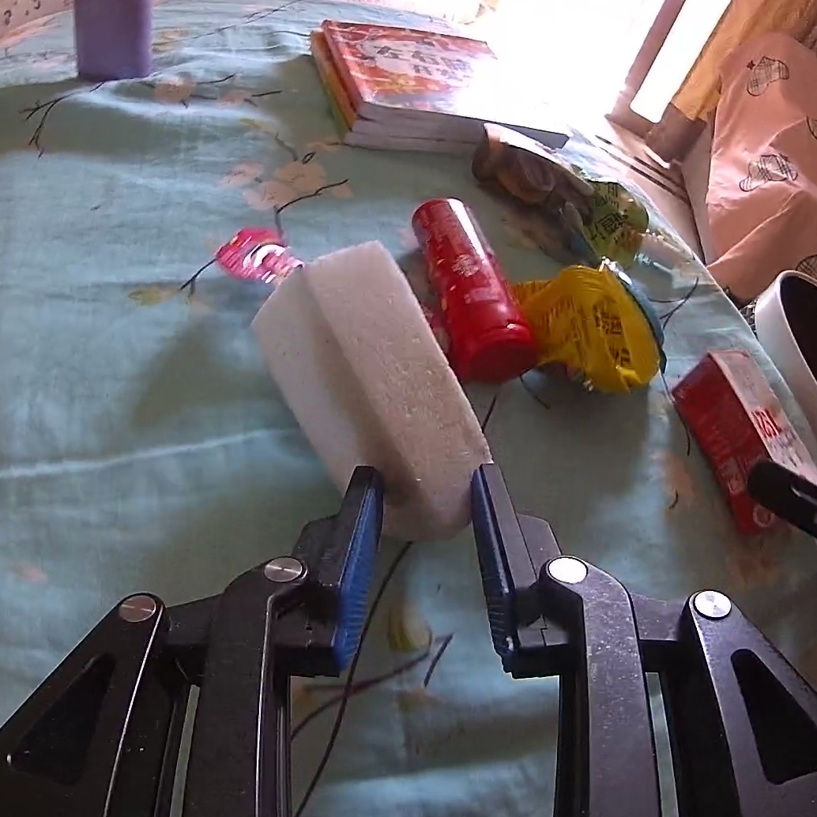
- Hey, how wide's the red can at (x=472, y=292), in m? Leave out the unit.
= 0.029
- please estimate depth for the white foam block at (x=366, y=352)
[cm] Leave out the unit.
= 12.9
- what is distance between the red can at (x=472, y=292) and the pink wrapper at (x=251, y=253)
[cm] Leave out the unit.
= 8.7
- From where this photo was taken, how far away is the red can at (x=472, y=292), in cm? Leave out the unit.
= 18.8
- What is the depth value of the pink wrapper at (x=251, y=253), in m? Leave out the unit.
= 0.177
